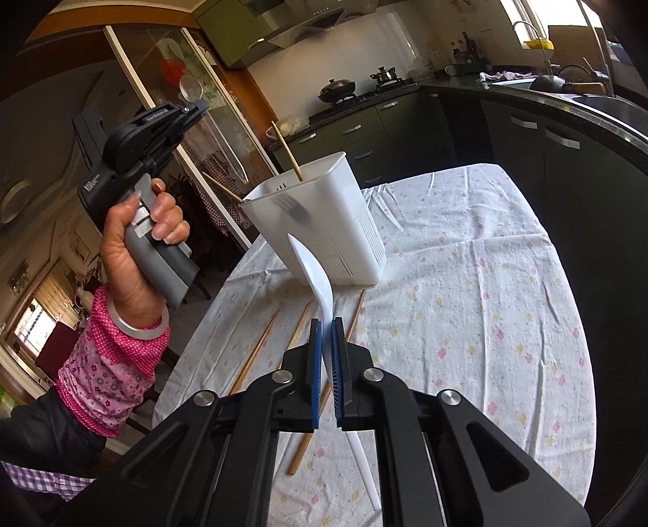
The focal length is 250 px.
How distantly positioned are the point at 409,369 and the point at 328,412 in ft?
0.292

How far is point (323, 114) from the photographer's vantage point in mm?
1837

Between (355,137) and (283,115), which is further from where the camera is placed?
(283,115)

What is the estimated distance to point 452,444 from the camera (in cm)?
4.6

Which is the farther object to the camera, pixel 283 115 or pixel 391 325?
pixel 283 115

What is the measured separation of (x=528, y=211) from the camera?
25.6 cm

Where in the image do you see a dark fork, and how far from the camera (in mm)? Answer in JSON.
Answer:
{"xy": [294, 209], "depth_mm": 264}

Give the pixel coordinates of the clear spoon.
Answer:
[190,87]

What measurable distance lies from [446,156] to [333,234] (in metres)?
1.872

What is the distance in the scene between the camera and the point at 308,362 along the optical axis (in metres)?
0.086

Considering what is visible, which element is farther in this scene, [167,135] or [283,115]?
[283,115]

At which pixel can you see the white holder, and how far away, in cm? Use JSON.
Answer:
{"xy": [344, 227], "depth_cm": 25.9}

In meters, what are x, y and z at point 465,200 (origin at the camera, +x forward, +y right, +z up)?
(0.346, 0.231, 0.108)

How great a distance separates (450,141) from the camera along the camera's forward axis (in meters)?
1.370

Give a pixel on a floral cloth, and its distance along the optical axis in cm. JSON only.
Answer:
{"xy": [466, 284], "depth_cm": 24.4}

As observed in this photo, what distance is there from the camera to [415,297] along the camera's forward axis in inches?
10.61

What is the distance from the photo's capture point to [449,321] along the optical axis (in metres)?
0.225

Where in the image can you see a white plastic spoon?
[316, 272]

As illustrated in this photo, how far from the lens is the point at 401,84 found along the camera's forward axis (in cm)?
150.3

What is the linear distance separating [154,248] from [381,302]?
24.4 cm

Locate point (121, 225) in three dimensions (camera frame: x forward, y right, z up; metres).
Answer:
(0.152, -0.162, 0.034)

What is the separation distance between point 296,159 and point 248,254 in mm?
1502
